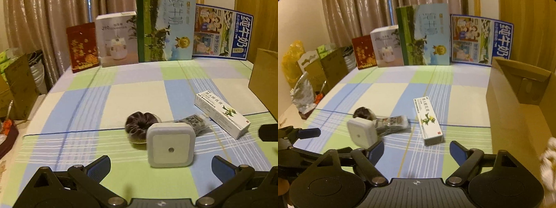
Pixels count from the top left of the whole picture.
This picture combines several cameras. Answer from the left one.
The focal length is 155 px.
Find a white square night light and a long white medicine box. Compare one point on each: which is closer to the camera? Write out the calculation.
White square night light: at (170, 145), depth ≈ 20.2 cm
Long white medicine box: at (222, 114), depth ≈ 27.5 cm
Comparison: 20.2 < 27.5
Answer: white square night light
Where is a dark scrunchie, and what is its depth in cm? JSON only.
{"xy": [140, 127], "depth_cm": 25.2}
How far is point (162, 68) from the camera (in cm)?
49.0
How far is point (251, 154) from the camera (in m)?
0.233
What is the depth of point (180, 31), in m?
0.472
